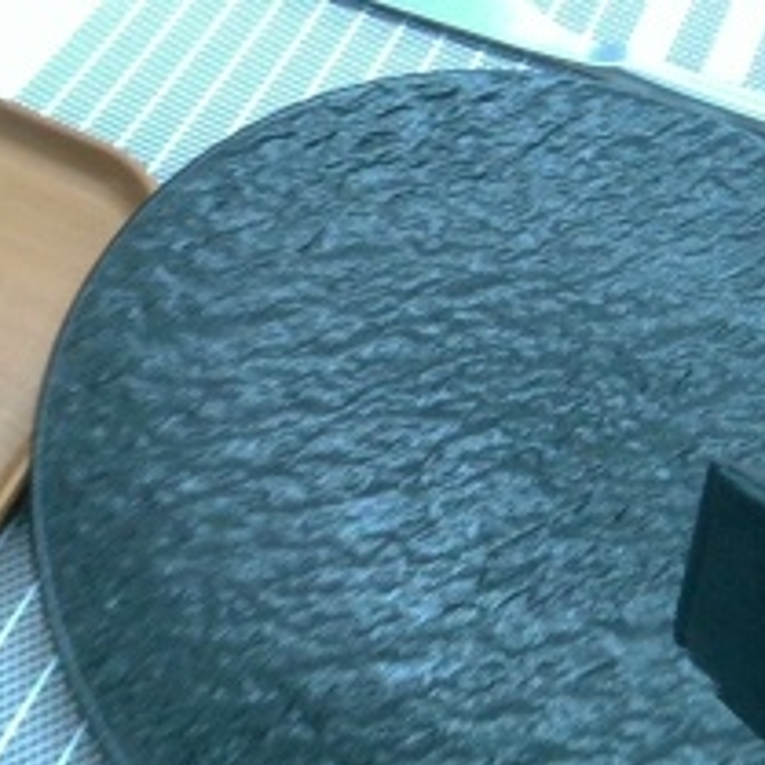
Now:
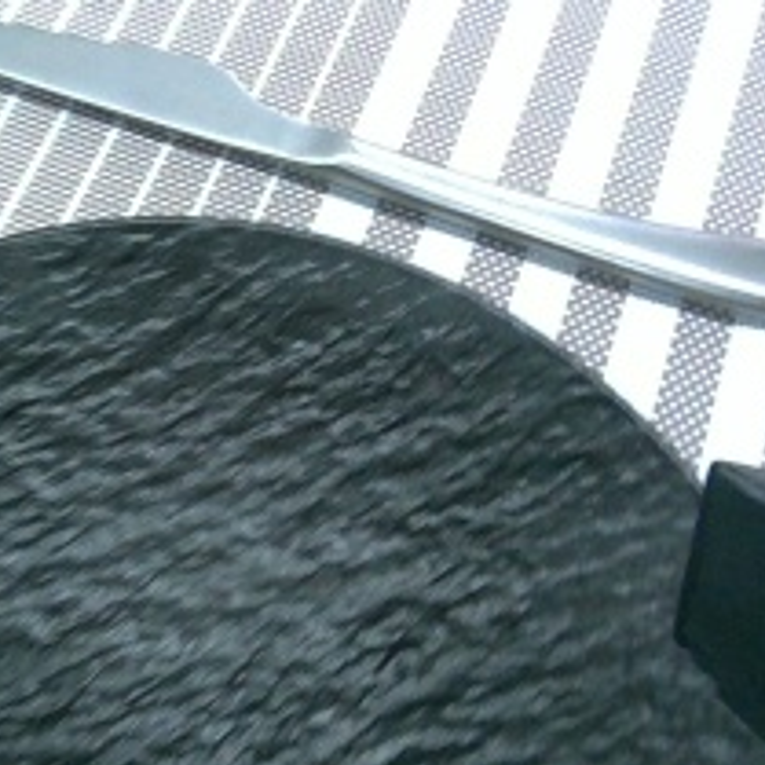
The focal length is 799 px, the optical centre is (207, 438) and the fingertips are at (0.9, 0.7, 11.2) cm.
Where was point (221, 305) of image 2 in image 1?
[556, 135]
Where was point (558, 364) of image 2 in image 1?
out of view
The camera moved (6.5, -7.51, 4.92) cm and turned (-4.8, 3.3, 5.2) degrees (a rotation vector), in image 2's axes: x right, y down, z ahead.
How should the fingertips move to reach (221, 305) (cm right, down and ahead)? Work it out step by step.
Same point in image 1: (556, 135)
Lens distortion: small
Without the rotation = (556, 135) rotated by (4.8, -3.3, -5.2) degrees = (482, 34)
Shift in y = 34 - 305 = -271 px
Pixels from centre = 34 - 438 = -404 px
Depth = (focal length · move down - pixels from centre · move ahead) / shift = (799 · (-7.51) - (-404) · 4.92) / (-271) = (-6000.49 - (-1987.68)) / (-271) = -4012.81 / (-271) = 14.8 cm
Right of the camera = (x - centre x) · depth / focal length = (221 - 207) · 14.8 / 799 = 0.3 cm
Down from the camera = (y - centre y) · depth / focal length = (305 - 438) · 14.8 / 799 = -2.5 cm
From the fingertips = (right, down, depth) - fingertips = (0.3, -2.5, 14.8) - (0.9, 0.7, 11.2) = (-0.6, -3.2, 3.6) cm
If I closed now, would that point be between the fingertips? no
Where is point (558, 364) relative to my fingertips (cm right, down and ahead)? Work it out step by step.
Same point in image 1: out of view, so can't triangulate
Depth ≈ 13.8 cm
Right of the camera = (x - centre x) · depth / focal length = (558 - 207) · 13.8 / 799 = 6.1 cm
Down from the camera = (y - centre y) · depth / focal length = (364 - 438) · 13.8 / 799 = -1.3 cm
From the fingertips = (right, down, depth) - fingertips = (6.1, -1.3, 13.8) - (0.9, 0.7, 11.2) = (5.2, -2.0, 2.6) cm
If I closed now, would that point be between the fingertips? no
